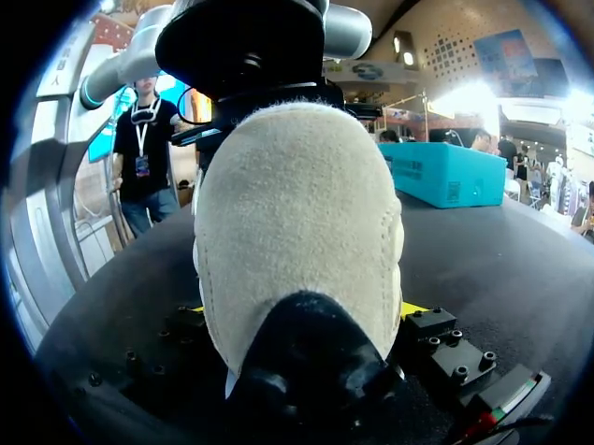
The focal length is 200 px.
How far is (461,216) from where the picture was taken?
0.286 m

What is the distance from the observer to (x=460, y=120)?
3.507m

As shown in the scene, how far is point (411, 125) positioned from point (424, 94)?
1.170 m

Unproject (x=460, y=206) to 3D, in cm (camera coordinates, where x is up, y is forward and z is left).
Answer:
(4.1, 33.3, -37.0)

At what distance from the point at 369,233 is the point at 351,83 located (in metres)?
6.992

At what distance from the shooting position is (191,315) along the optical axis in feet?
0.251

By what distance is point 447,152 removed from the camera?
0.292m

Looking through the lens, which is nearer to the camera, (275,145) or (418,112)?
(275,145)

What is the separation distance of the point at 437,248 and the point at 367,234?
0.683ft

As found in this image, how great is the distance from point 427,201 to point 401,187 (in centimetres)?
11.9

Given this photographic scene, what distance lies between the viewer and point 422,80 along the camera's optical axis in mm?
3878

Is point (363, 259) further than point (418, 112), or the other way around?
point (418, 112)

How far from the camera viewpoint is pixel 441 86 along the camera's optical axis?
3.492 m

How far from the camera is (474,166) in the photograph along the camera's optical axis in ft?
0.984

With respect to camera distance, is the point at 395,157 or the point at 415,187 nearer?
the point at 415,187

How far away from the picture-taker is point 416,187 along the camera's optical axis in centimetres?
41.3

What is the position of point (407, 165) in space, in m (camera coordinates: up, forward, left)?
(0.152, 0.445, -0.288)

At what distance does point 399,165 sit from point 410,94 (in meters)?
6.323

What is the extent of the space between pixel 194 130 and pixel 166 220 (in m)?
0.387

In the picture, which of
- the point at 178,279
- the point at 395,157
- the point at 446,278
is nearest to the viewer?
the point at 446,278

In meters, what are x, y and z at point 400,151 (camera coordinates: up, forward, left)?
(0.199, 0.465, -0.283)

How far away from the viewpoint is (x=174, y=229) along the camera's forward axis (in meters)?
0.346

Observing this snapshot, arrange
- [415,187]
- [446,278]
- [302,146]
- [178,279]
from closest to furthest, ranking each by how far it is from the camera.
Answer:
[302,146] → [446,278] → [178,279] → [415,187]
